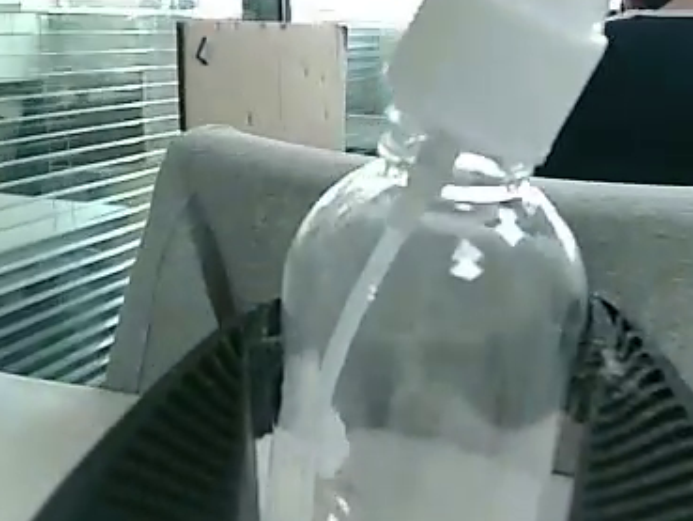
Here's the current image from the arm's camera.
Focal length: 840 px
> What's the camera's distance to the spot at pixel (x=119, y=147)?
A: 402 cm
B: 237 cm
C: 83 cm
D: 140 cm
D
> How long would a straight line from the spot at pixel (x=288, y=66) to the spot at pixel (x=218, y=200) be?
A: 44 cm
B: 82 cm
B
> From this vantage point, how far off is the spot at pixel (x=271, y=128)?
A: 259 cm
B: 34 cm
C: 67 cm
D: 132 cm
D
> Quick one: depth of the spot at pixel (x=218, y=200)?
A: 24 cm
B: 36 cm
C: 55 cm
C
> How far back from the lens is the spot at pixel (x=25, y=454)?
A: 56 cm
B: 27 cm
A
> Tell me: the spot at pixel (x=200, y=217) or the spot at pixel (x=288, y=66), which is nearer the camera?
A: the spot at pixel (x=200, y=217)
B: the spot at pixel (x=288, y=66)
A
> Along the viewing direction, how far away is the spot at pixel (x=325, y=136)?
A: 264 cm
B: 496 cm
C: 931 cm
D: 141 cm
D
> How distant is the spot at pixel (x=200, y=217) from the spot at pixel (x=25, y=454)?
A: 18 cm
B: 61 cm
C: 9 cm
D: 33 cm
A
